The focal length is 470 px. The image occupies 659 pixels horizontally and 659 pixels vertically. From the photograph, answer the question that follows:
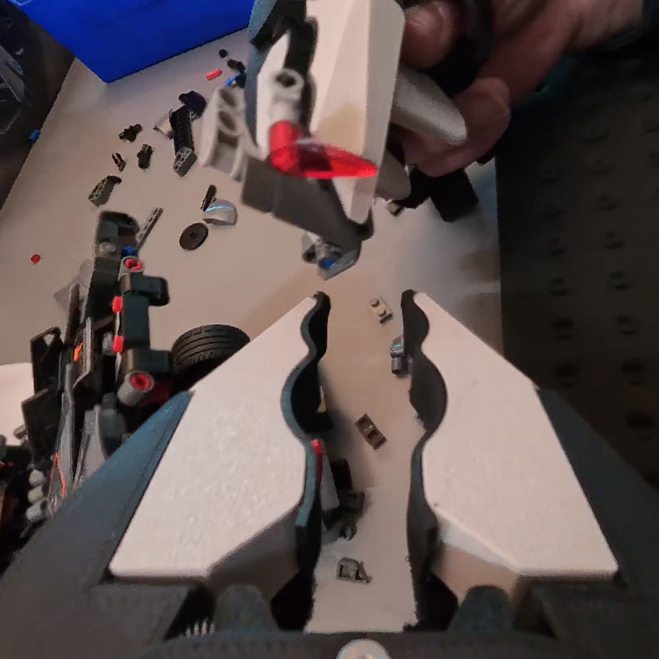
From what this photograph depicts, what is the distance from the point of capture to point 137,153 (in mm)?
458

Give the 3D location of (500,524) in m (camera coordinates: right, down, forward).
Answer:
(0.025, 0.029, 0.065)

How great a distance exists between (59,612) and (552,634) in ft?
0.199

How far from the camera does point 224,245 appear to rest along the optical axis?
346 millimetres

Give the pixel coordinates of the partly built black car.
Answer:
(99, 392)

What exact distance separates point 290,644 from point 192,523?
0.082 feet

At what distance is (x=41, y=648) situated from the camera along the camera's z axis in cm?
5.6

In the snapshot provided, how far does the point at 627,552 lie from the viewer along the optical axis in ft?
0.197

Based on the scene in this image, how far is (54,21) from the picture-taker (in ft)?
1.597

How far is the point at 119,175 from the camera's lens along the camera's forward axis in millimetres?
453

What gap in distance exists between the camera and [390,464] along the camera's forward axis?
8.69 inches

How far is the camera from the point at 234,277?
32.5 cm

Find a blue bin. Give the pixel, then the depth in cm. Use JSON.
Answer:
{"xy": [123, 10], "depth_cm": 47.1}

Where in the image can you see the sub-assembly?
[268, 156]

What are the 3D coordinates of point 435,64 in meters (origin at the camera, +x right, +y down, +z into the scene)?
(0.035, -0.085, 0.152)

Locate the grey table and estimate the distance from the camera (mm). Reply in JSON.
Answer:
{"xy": [268, 270], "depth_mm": 315}
